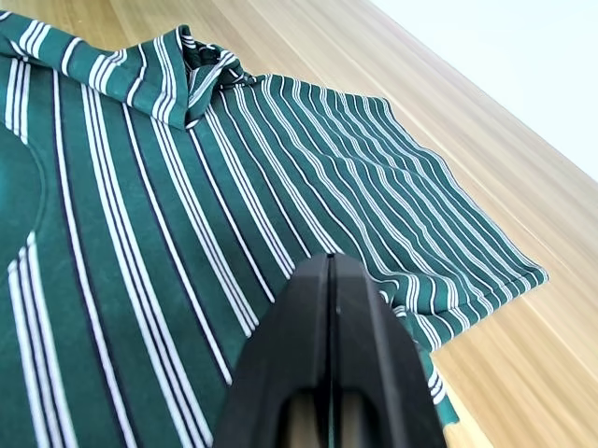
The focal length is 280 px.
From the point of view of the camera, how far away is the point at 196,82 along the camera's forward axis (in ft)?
0.783

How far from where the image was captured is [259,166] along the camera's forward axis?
0.758 ft

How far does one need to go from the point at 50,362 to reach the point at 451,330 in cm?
22.8

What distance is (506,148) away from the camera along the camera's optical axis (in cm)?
48.1

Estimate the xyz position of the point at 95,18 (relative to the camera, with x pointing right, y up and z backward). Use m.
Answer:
(-0.199, 0.210, -0.263)

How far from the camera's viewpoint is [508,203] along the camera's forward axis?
1.233 ft

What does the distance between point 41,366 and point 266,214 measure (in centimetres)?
14.1

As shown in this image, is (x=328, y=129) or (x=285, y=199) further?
(x=328, y=129)

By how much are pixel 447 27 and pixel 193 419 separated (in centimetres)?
77.5

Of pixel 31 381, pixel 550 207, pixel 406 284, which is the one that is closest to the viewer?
pixel 31 381

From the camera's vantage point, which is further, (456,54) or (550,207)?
(456,54)

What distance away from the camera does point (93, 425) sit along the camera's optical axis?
117 millimetres

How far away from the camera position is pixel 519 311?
24.7 centimetres

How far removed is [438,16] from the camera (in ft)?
1.919

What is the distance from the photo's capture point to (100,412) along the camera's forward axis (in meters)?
0.120

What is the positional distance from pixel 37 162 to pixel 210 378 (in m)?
0.158

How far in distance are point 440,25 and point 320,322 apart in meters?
0.756

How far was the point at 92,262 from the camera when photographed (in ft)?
0.495

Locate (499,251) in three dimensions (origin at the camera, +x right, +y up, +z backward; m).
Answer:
(0.198, -0.011, -0.291)

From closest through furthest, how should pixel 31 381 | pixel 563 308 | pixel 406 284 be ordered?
pixel 31 381 → pixel 406 284 → pixel 563 308

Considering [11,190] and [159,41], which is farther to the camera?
[159,41]

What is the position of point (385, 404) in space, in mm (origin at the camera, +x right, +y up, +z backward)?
(15, -31, -53)

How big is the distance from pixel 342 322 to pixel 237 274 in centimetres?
11.4
